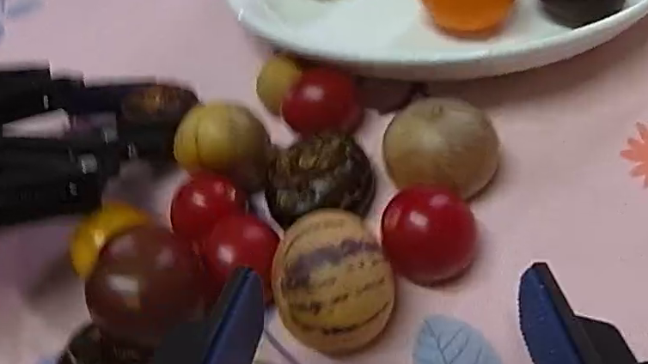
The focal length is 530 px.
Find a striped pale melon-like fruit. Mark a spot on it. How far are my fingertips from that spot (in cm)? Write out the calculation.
Where the fingertips would meet: at (399, 287), depth: about 12.9 cm
Striped pale melon-like fruit: at (333, 294), depth: about 13.9 cm
Ahead = object depth - fingertip depth = 13.9 - 12.9 = 1.0 cm
Right of the fingertips: about -1.8 cm
Down from the fingertips: about 0.5 cm
Distance = sqrt(ahead^2 + right^2 + down^2) = sqrt(1.0^2 + (-1.8)^2 + 0.5^2) = 2.1 cm
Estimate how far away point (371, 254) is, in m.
0.147
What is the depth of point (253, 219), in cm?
17.4
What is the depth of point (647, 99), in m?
0.204
